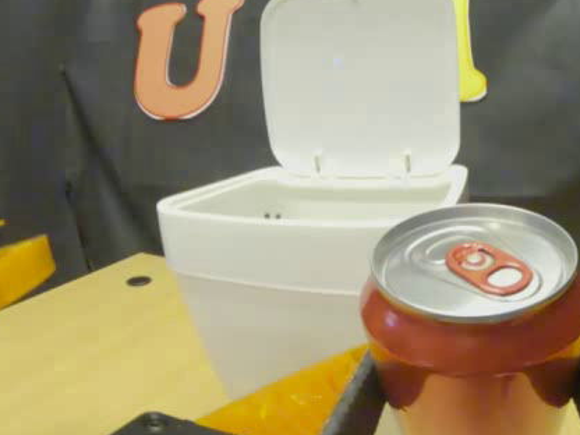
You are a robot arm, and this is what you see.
how far away is the red pop can seen at (478, 346) from the camera in this shot
=> 95 millimeters
What's the z-distance of the bin seen at (297, 269) from the camera?
=> 256 millimeters
depth from camera for the spot at pixel (254, 38)
=> 814 millimeters
Please compute the straight-line distance between the bin seen at (297, 269) and the red pop can seen at (478, 346).
=> 165 millimeters
